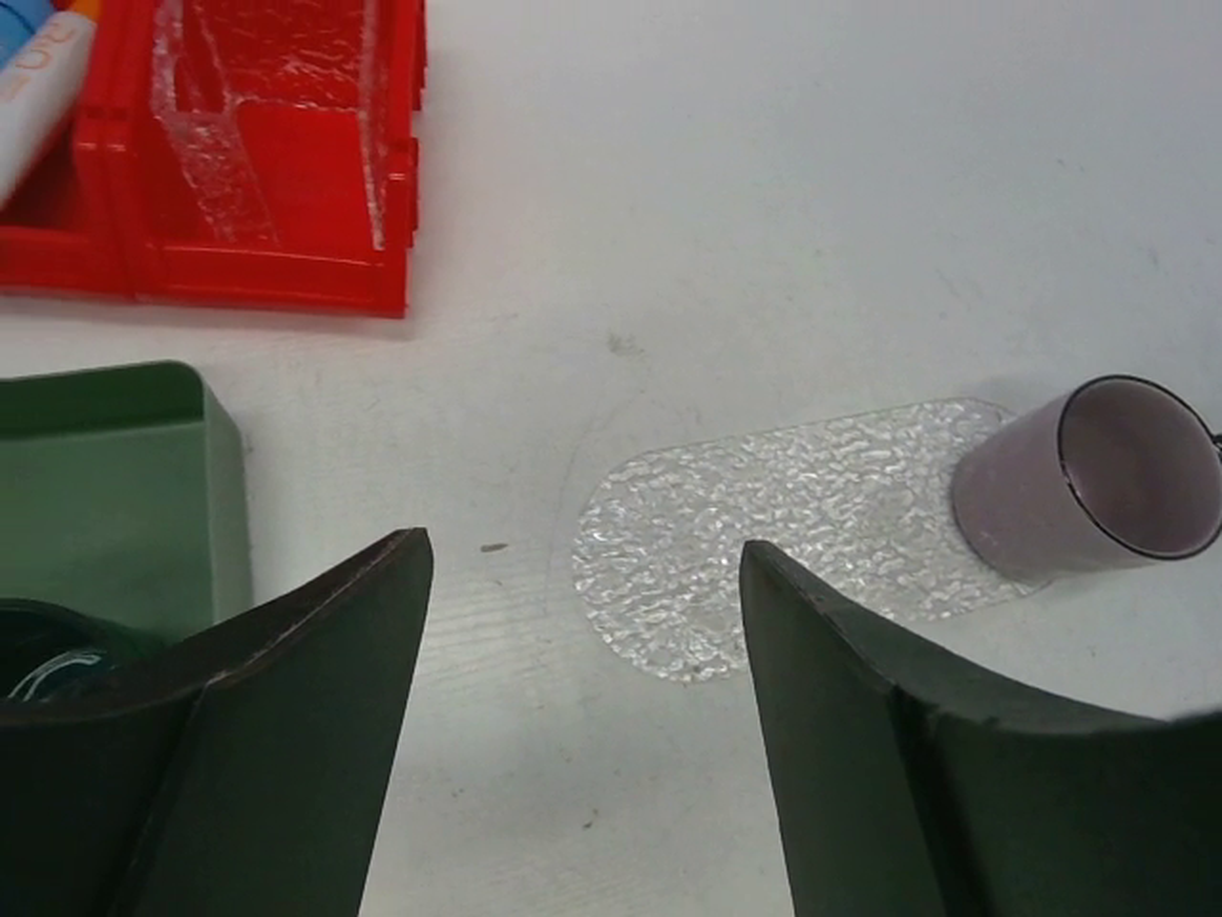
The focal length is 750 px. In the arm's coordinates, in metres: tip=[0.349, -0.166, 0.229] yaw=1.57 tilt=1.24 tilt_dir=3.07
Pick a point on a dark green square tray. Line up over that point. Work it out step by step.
Dark green square tray: at (107, 499)
Going straight down, the gripper lands at: (504, 658)
Offset right in the image ≈ -0.180 m
Offset up in the image ≈ 0.062 m
Image right, in the arm's axes = (cos(yaw), sin(yaw)) = (cos(1.57), sin(1.57)) = (0.001, 1.000)
Image up, in the arm's axes = (-sin(yaw), cos(yaw)) = (-1.000, 0.001)
Move = offset right * image right + offset up * image up = -0.180 * (0.001, 1.000) + 0.062 * (-1.000, 0.001) = (-0.062, -0.180) m
Target = tip + move = (0.349, -0.166) + (-0.062, -0.180) = (0.287, -0.346) m
Length of the move = sqrt((-0.062)^2 + (-0.180)^2) = 0.190 m
Lined up before moving (within 0.02 m)? 0.190 >= 0.02, so no
